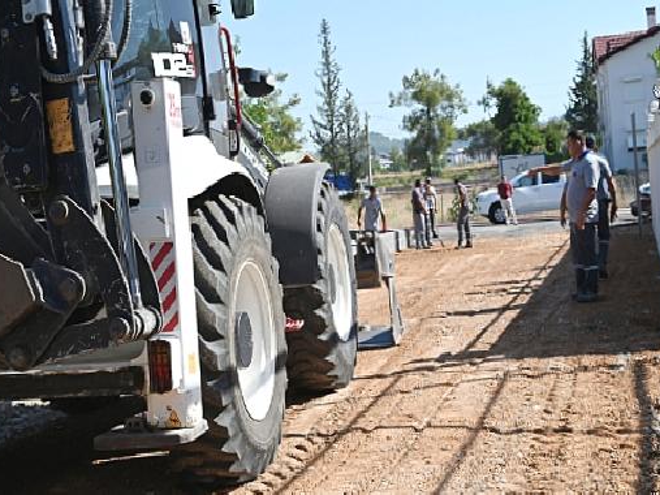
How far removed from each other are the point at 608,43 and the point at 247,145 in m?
54.8

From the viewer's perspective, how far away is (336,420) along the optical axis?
716 cm

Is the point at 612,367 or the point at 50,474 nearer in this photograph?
the point at 50,474

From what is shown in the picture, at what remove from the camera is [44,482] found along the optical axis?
630cm

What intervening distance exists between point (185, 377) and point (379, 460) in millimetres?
1612

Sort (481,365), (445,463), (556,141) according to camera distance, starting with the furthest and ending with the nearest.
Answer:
(556,141) → (481,365) → (445,463)

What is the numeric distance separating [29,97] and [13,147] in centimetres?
22

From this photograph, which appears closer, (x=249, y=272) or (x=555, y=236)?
(x=249, y=272)

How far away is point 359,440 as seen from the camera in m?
6.53

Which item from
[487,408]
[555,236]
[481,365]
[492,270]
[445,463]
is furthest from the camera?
[555,236]

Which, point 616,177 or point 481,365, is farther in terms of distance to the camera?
point 616,177

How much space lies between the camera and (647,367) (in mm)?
8011

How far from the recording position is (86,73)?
180 inches

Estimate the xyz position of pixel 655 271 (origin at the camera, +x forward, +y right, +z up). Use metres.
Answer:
(14.15, 4.20, -0.31)

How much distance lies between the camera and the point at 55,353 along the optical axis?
4565mm

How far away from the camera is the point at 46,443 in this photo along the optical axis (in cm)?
753

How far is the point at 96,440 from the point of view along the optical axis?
4830 mm

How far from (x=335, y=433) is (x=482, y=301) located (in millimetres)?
6543

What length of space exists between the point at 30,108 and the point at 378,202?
1900 cm

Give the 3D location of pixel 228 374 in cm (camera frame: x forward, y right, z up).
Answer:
(526, -49, -62)

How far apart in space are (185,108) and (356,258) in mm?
3565

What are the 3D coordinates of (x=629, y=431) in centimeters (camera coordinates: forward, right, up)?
(628, 172, -106)

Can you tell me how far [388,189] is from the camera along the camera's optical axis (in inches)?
2651
